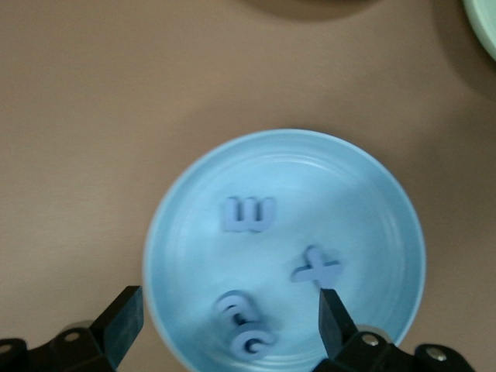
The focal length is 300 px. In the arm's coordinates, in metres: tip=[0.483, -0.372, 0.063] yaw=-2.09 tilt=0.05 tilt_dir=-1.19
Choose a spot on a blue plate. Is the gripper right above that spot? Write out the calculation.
Blue plate: at (336, 201)
Going straight down, the gripper lands at: (234, 266)
Offset right in the image ~ 0.078 m
Offset up in the image ~ 0.048 m
Image right, in the arm's axes = (cos(yaw), sin(yaw)) = (cos(-2.09), sin(-2.09)) = (-0.496, -0.868)
Image up, in the arm's axes = (-sin(yaw), cos(yaw)) = (0.868, -0.496)
Move = offset right * image right + offset up * image up = 0.078 * (-0.496, -0.868) + 0.048 * (0.868, -0.496) = (0.003, -0.092) m
Goal = tip + move = (0.483, -0.372) + (0.003, -0.092) = (0.486, -0.464) m
Distance to move = sqrt(0.003**2 + (-0.092)**2) = 0.092 m
Lined up (within 0.02 m)? 0.092 >= 0.02, so no
